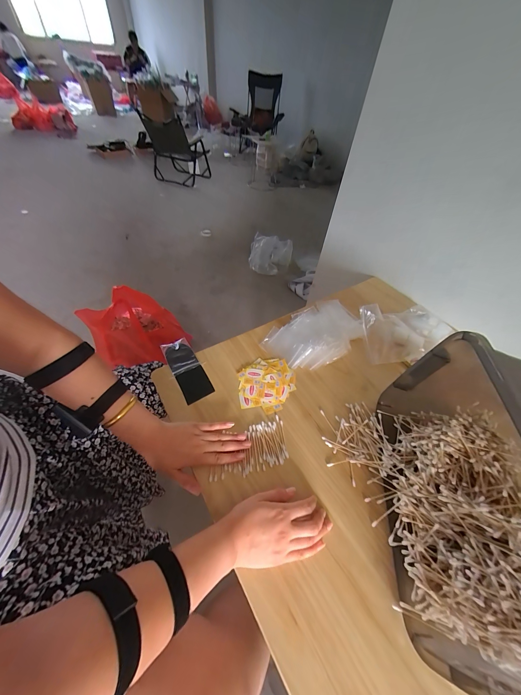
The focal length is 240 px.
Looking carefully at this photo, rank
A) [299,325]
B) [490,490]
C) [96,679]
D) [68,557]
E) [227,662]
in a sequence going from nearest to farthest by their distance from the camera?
1. [96,679]
2. [227,662]
3. [68,557]
4. [490,490]
5. [299,325]

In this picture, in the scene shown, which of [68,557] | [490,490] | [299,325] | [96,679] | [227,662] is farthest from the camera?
[299,325]

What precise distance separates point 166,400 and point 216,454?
0.544ft

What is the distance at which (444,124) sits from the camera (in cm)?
43.4

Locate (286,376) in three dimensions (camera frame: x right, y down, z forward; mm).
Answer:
(61, 66, 564)

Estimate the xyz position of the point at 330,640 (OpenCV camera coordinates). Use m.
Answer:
(0.089, 0.372, 0.311)

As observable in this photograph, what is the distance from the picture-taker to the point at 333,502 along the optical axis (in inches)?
16.09

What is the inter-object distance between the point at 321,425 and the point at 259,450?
0.138 m

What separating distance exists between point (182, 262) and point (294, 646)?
1891 millimetres

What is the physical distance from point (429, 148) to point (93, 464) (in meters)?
0.915

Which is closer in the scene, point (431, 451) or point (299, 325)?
point (431, 451)

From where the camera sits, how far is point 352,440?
0.476 m

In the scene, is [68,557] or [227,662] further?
[68,557]

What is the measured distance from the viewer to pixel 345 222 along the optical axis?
0.770 m

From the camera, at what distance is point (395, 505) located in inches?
15.39

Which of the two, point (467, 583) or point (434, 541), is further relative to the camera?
point (434, 541)

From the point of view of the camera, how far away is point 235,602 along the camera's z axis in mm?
407

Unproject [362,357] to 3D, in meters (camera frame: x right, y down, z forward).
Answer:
(0.251, 0.025, 0.602)

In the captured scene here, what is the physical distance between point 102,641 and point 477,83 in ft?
2.392

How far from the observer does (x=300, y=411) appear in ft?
1.690

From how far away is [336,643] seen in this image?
31.0 cm

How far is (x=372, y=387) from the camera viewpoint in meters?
0.552

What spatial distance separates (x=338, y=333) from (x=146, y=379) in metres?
0.482
